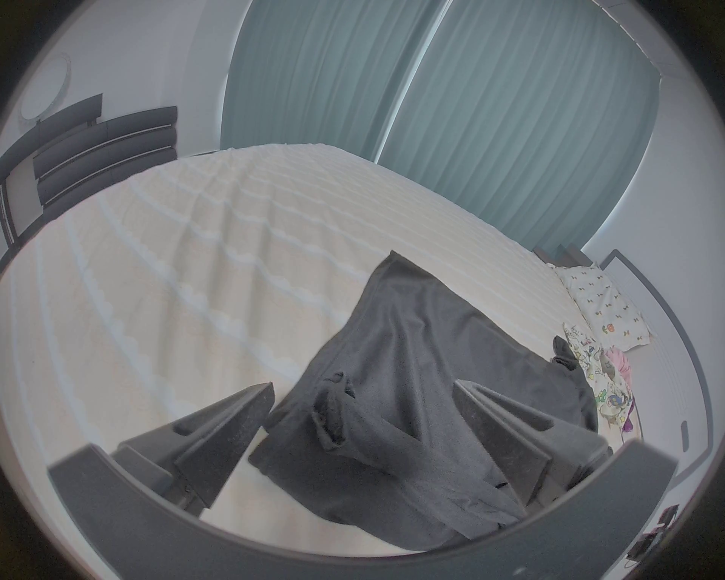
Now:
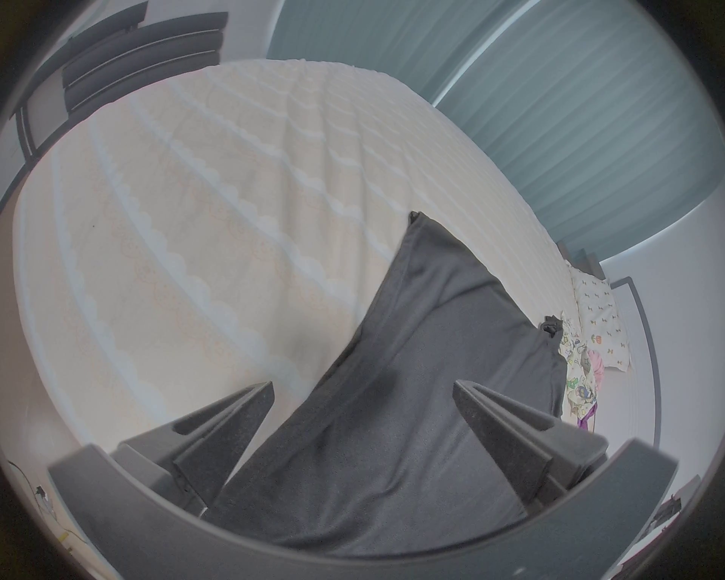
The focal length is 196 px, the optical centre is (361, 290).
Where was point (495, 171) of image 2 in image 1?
[448, 205]
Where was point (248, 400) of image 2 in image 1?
on the gripper
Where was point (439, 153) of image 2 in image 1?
[375, 209]
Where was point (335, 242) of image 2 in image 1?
[216, 373]
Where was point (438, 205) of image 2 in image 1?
[371, 272]
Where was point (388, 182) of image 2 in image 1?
[298, 268]
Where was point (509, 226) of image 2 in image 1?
[474, 259]
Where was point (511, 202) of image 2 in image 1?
[472, 230]
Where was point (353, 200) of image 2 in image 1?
[244, 308]
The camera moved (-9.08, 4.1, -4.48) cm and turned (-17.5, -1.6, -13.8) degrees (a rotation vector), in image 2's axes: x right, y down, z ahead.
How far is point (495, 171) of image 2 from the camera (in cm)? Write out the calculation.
Same point in image 1: (448, 205)
Lens distortion: too large to triangulate
Estimated depth ≈ 72.5 cm
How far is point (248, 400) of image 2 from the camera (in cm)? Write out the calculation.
Same point in image 1: it moves with the camera, so can't triangulate
Estimated depth ≈ 7.0 cm
